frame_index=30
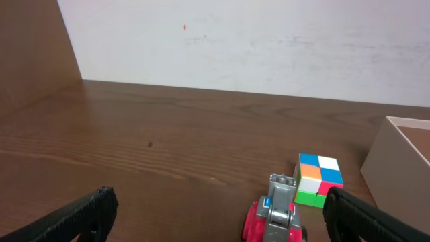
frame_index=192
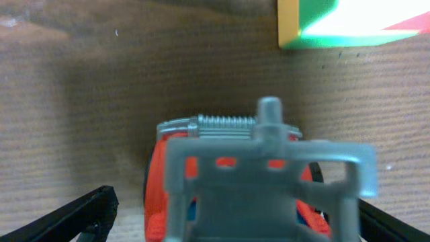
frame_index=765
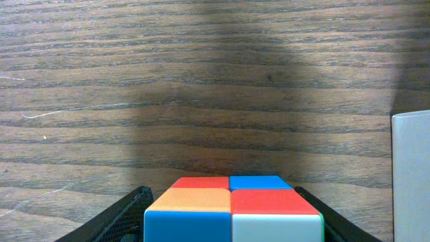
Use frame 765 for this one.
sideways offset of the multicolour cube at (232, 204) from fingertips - Right by 0.6 centimetres
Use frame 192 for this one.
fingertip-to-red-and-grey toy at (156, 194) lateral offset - Left by 2.2 centimetres
